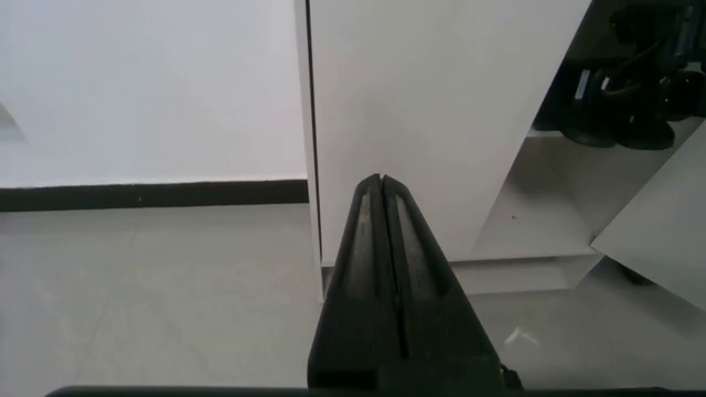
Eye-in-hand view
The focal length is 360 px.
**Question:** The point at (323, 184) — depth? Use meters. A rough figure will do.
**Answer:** 0.46 m

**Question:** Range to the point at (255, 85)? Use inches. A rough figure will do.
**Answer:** 26 in

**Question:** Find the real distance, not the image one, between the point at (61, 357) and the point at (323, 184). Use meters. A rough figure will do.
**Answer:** 0.60 m

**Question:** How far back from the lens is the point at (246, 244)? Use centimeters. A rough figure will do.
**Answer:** 79 cm

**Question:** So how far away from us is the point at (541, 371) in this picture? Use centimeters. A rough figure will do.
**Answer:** 66 cm

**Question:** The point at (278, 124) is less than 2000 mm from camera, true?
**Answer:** yes

